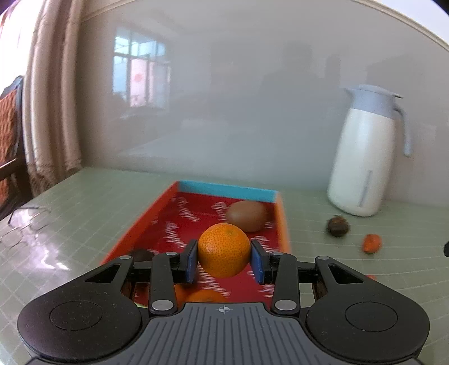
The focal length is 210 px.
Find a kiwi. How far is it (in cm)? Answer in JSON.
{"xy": [247, 215], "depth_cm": 30.2}
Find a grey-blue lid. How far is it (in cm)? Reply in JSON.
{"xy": [373, 101], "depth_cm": 29.4}
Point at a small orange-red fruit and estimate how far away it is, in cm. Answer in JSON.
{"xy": [372, 243], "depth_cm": 25.9}
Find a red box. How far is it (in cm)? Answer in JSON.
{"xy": [146, 222], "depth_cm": 24.8}
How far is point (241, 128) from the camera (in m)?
0.48
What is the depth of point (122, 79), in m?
0.48
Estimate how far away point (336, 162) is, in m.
0.40
